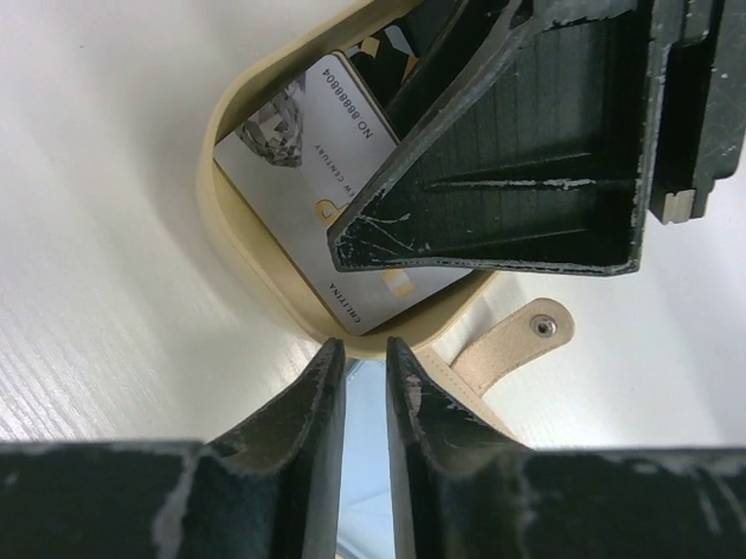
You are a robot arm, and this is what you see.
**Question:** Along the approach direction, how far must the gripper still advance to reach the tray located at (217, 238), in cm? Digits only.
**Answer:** 4.6

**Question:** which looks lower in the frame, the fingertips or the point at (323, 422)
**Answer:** the point at (323, 422)

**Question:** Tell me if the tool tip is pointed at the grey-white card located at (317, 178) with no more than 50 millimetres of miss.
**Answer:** yes

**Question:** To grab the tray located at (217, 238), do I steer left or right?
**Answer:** left

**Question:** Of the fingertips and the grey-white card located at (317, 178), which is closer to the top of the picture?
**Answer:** the grey-white card located at (317, 178)

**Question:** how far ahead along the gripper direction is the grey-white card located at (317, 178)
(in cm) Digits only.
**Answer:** 5.6

